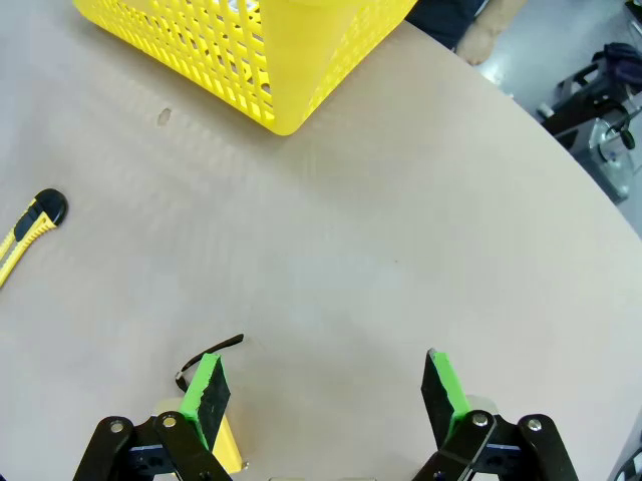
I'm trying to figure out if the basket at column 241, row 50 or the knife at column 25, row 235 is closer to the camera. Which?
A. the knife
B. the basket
B. the basket
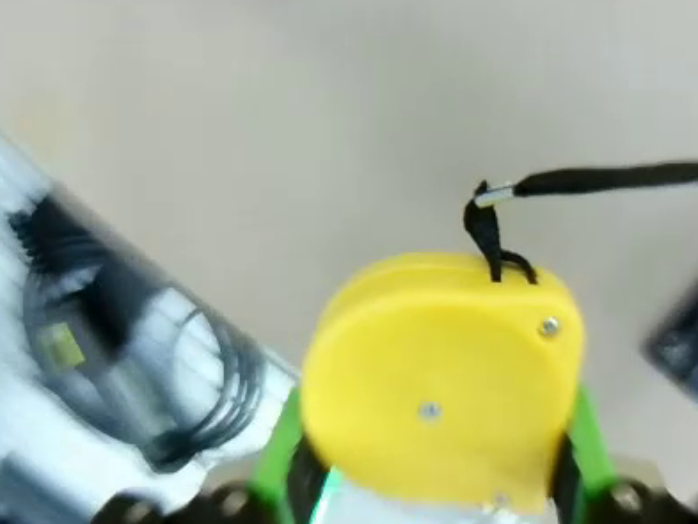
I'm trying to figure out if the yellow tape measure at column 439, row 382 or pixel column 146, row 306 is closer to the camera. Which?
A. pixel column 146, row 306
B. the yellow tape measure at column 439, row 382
B. the yellow tape measure at column 439, row 382
